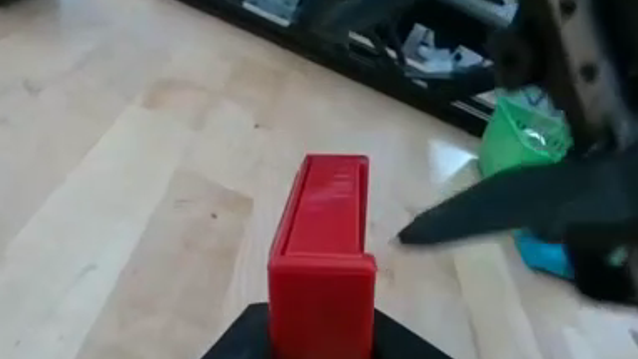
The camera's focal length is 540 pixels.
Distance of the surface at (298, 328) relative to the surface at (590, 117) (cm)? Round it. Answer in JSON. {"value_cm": 13}
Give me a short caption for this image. A wrist-camera view of a glossy block over a light wooden surface.
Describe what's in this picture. A red block is close to the camera at the bottom of the frame above a light wood surface, with a blurry dark mechanical part on the right, a green container behind it and dark-framed clutter along the top.
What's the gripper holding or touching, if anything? A red block, apparently
